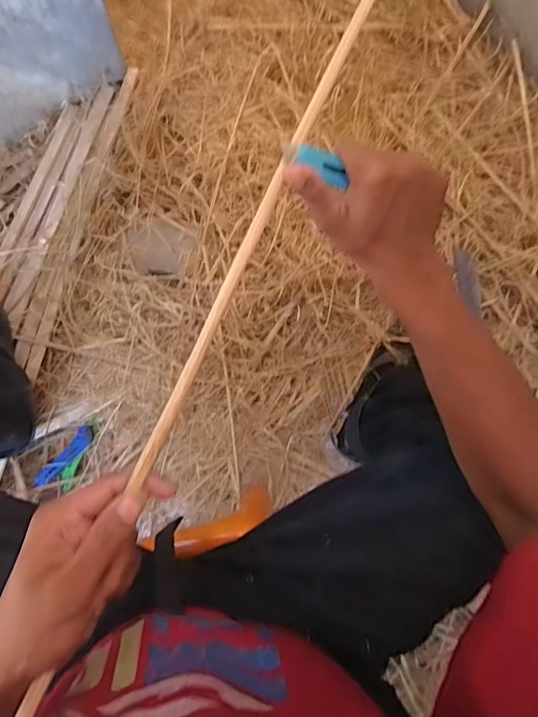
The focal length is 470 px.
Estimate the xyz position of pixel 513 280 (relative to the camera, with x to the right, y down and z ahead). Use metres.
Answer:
(0.428, -0.147, 0.854)

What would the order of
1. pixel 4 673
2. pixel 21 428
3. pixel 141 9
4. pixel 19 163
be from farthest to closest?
pixel 141 9
pixel 19 163
pixel 21 428
pixel 4 673

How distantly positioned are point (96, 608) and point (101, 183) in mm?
777

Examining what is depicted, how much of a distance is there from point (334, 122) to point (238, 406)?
1.783ft

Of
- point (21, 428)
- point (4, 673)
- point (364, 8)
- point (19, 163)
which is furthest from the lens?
point (19, 163)

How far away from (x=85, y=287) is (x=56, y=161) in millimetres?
270

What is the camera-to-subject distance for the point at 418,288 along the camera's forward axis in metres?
0.349

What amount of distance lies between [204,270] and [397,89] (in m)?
0.518

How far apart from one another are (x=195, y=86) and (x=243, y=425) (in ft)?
2.173

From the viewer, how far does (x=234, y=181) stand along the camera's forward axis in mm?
797

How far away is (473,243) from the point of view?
86.1cm

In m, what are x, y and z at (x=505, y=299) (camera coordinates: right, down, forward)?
(0.426, -0.119, 0.883)

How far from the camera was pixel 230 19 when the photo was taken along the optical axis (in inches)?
34.17

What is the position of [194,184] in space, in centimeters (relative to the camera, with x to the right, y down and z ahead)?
(-14.2, -33.4, 83.0)

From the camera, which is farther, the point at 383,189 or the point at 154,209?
the point at 154,209

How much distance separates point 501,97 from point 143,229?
73.6cm

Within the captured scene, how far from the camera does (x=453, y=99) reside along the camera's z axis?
0.878 m

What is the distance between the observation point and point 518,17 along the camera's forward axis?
0.865 meters

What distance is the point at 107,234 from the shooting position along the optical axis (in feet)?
2.763

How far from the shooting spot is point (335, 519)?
0.516 m

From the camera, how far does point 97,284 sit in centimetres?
83.8

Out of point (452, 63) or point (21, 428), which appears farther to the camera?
point (452, 63)
